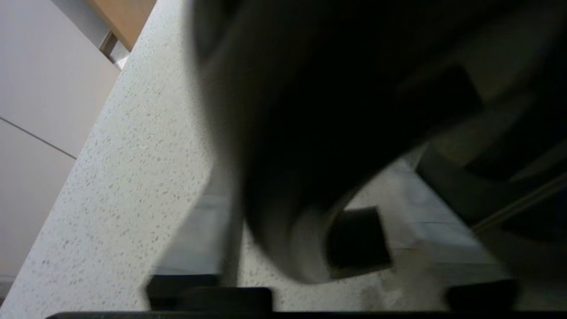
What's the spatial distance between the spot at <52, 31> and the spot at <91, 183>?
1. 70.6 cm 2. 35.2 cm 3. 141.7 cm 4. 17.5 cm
3.
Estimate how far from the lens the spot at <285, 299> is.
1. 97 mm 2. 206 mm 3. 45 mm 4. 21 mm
2.
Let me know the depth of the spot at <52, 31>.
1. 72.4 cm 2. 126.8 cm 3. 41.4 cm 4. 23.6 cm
2.
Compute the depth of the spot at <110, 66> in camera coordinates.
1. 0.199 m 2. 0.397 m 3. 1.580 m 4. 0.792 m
3.
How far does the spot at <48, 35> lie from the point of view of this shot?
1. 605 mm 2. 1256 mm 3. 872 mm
2.
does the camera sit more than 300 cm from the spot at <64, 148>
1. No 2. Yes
1.
